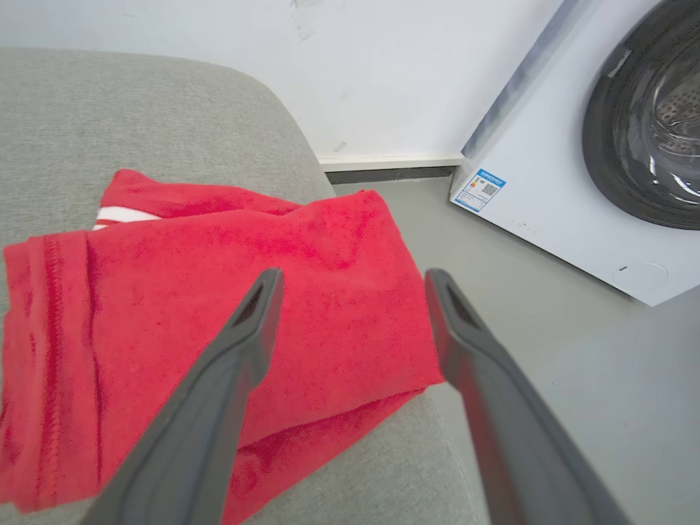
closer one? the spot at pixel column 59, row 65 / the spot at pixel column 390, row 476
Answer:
Between the spot at pixel column 390, row 476 and the spot at pixel column 59, row 65, the nearer to the camera turns out to be the spot at pixel column 390, row 476.
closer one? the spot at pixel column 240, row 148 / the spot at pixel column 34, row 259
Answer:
Between the spot at pixel column 34, row 259 and the spot at pixel column 240, row 148, the nearer to the camera turns out to be the spot at pixel column 34, row 259.
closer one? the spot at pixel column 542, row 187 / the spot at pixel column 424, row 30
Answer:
Between the spot at pixel column 424, row 30 and the spot at pixel column 542, row 187, the nearer to the camera turns out to be the spot at pixel column 424, row 30.
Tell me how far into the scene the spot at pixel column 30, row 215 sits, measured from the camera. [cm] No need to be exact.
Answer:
The spot at pixel column 30, row 215 sits 19 centimetres from the camera.
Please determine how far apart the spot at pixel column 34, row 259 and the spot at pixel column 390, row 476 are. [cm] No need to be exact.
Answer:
The spot at pixel column 34, row 259 and the spot at pixel column 390, row 476 sit about 20 centimetres from each other.
